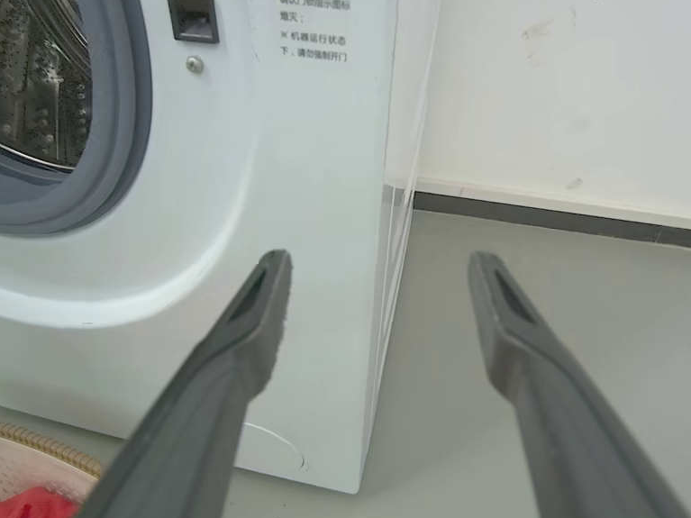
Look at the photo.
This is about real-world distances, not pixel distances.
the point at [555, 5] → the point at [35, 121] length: 75.8cm
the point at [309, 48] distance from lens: 18.7cm
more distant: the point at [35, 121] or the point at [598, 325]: The point at [598, 325]
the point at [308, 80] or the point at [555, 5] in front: The point at [308, 80]
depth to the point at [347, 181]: 22.7cm
